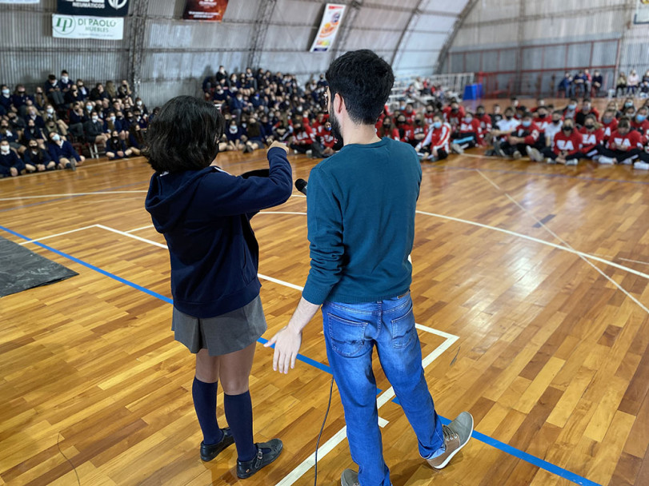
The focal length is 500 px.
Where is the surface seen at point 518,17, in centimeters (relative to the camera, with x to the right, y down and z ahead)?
(1061, -1238, 2738)

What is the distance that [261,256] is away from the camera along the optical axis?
19.2ft

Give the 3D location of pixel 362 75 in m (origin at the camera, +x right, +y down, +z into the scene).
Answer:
(0.12, -0.55, 1.64)

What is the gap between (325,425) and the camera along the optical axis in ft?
9.59

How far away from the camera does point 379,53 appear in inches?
1000

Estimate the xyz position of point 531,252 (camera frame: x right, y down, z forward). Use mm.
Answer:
(2282, 110, 5504)

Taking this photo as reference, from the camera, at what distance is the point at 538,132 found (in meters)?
11.2

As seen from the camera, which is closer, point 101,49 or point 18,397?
point 18,397

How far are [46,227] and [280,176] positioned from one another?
6567mm

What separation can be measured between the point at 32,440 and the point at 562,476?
9.62ft

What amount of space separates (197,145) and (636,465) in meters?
2.62

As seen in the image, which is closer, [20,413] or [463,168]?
[20,413]

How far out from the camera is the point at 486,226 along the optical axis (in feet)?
21.4

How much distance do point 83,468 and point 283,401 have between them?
3.83 feet

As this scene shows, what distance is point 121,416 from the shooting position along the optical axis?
3.11 metres

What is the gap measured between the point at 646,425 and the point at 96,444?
10.2 feet

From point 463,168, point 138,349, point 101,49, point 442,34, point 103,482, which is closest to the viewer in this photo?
point 103,482

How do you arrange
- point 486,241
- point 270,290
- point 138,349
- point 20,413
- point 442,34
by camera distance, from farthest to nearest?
point 442,34 > point 486,241 > point 270,290 > point 138,349 > point 20,413

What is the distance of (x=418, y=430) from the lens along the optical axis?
227cm

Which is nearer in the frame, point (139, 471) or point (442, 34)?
point (139, 471)

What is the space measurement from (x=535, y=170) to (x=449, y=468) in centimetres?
863

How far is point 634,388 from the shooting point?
3.15m

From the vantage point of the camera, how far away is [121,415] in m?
3.12
